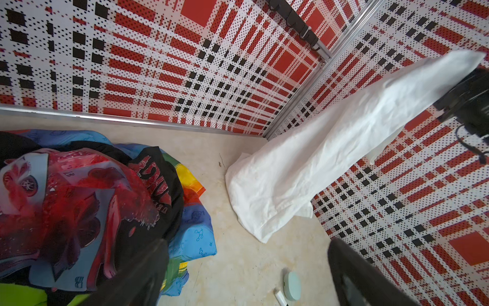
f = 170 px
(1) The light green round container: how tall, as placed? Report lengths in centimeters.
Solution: 2.1
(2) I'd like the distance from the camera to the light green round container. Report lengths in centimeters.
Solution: 44.7
